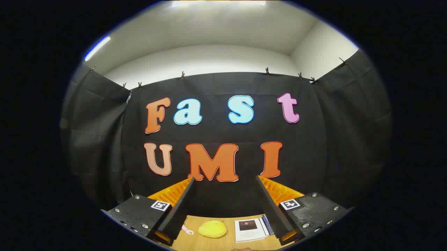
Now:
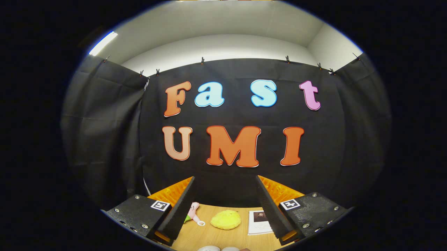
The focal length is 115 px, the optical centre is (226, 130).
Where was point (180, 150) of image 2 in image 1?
[162, 166]
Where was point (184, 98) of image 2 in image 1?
[164, 115]
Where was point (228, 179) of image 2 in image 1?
[210, 194]
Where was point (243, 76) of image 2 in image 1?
[221, 92]
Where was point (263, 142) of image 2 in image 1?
[241, 158]
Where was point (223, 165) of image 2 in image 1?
[204, 180]
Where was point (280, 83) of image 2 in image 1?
[258, 98]
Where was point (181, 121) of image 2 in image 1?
[161, 138]
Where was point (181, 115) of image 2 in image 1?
[161, 133]
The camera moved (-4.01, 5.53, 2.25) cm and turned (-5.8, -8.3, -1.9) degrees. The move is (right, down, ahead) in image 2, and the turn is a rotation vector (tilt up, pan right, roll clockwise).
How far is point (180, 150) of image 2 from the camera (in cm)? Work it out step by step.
Match in image 1: (162, 166)
Lens distortion: too large to triangulate
Depth ≈ 86.5 cm
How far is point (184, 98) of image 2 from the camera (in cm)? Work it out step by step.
Match in image 1: (164, 115)
Lens distortion: too large to triangulate
Depth ≈ 88.6 cm
